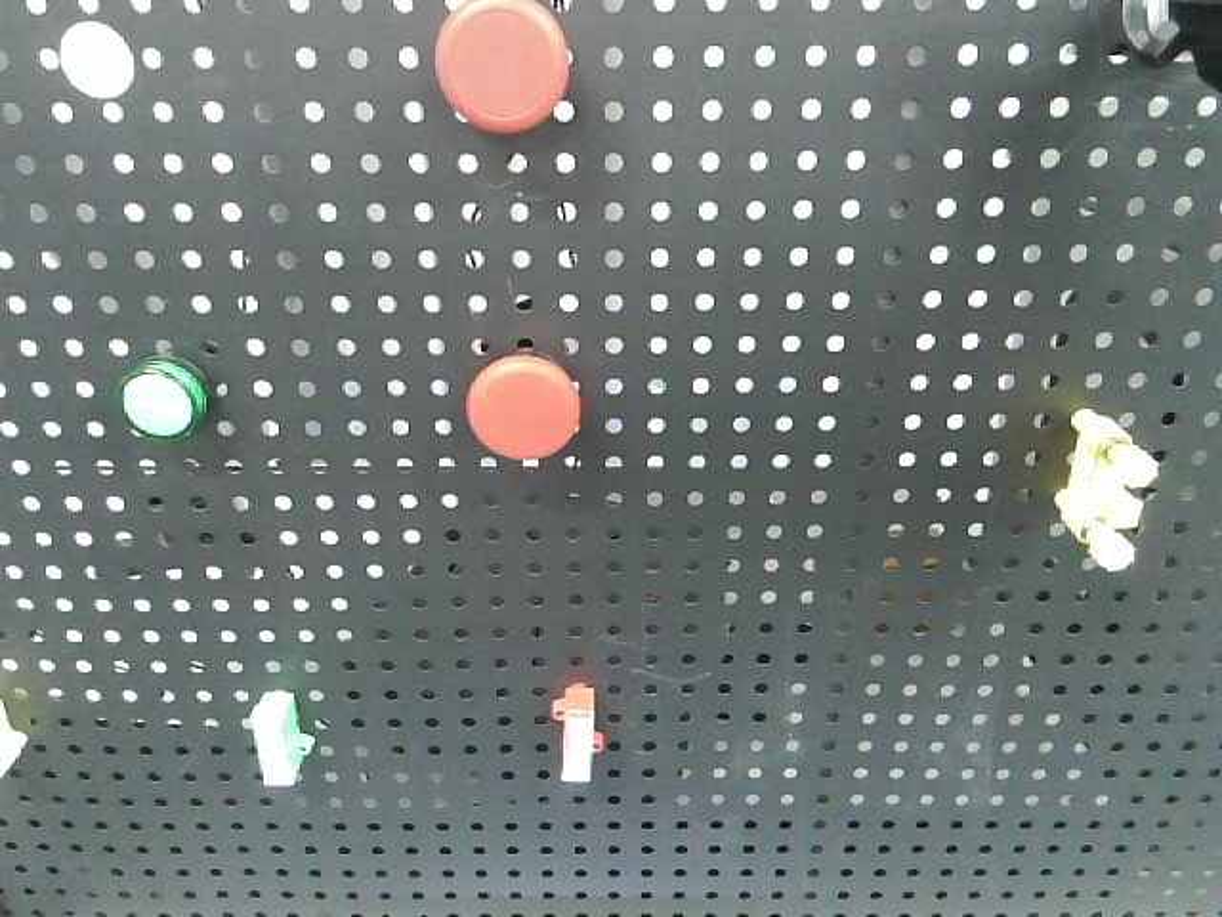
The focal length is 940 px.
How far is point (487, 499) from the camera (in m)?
0.36
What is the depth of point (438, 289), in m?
0.32
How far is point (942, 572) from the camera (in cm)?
38.0
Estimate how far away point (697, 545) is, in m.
0.37
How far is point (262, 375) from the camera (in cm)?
33.8
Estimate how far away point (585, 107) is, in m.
0.30
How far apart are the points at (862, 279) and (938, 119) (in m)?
0.06
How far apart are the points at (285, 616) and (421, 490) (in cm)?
8.4
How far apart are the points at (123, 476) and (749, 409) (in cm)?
23.8
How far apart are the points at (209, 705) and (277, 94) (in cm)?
25.7
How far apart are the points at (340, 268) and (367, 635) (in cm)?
15.3
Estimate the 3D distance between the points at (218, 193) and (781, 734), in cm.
31.2
